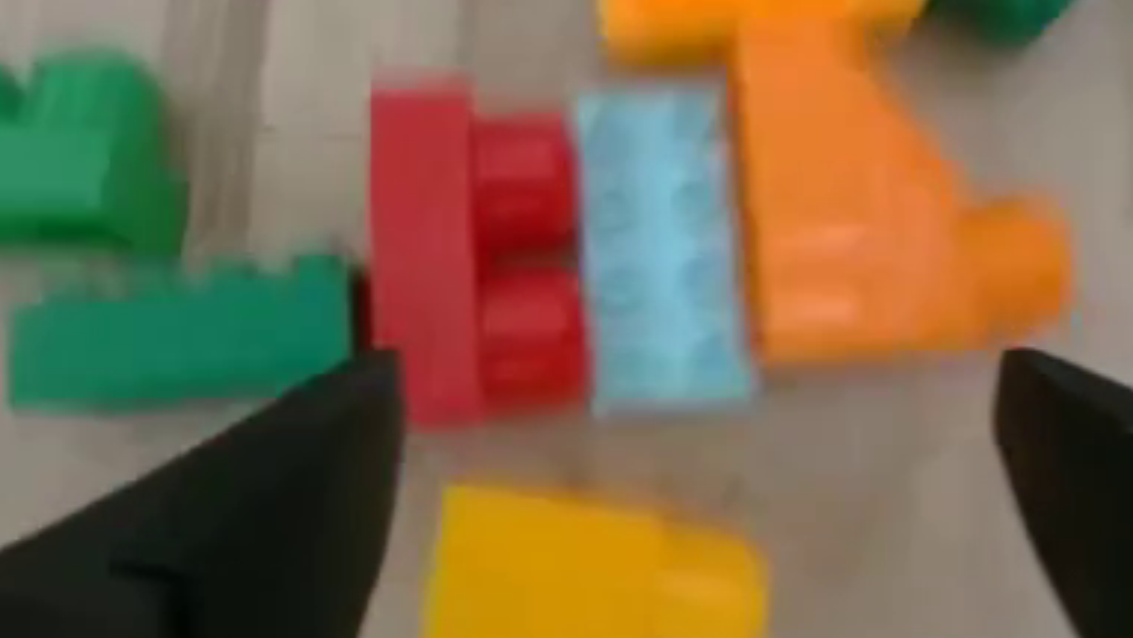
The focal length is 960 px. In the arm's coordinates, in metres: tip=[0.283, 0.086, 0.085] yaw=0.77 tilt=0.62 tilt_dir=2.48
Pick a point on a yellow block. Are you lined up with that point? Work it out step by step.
Yellow block: at (594, 592)
Going straight down, the gripper lands at: (714, 426)
Offset right in the image ~ -0.021 m
Offset up in the image ~ -0.030 m
Image right, in the arm's axes = (cos(yaw), sin(yaw)) = (cos(0.77), sin(0.77)) = (0.718, 0.696)
Image up, in the arm's axes = (-sin(yaw), cos(yaw)) = (-0.696, 0.718)
Move = offset right * image right + offset up * image up = -0.021 * (0.718, 0.696) + (-0.030) * (-0.696, 0.718) = (0.006, -0.036) m
Target = tip + move = (0.283, 0.086) + (0.006, -0.036) = (0.289, 0.050) m
Length of the move = sqrt(0.006**2 + (-0.036)**2) = 0.036 m
Lined up (within 0.02 m)? 0.036 >= 0.02, so no
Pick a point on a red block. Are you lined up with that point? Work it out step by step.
Red block: at (461, 265)
Going straight down, the gripper lands at: (714, 426)
Offset right in the image ~ -0.045 m
Offset up in the image ~ 0.027 m
Image right, in the arm's axes = (cos(yaw), sin(yaw)) = (cos(0.77), sin(0.77)) = (0.718, 0.696)
Image up, in the arm's axes = (-sin(yaw), cos(yaw)) = (-0.696, 0.718)
Move = offset right * image right + offset up * image up = -0.045 * (0.718, 0.696) + 0.027 * (-0.696, 0.718) = (-0.051, -0.012) m
Target = tip + move = (0.283, 0.086) + (-0.051, -0.012) = (0.232, 0.074) m
Length of the move = sqrt((-0.051)**2 + (-0.012)**2) = 0.052 m
Lined up (within 0.02 m)? 0.052 >= 0.02, so no
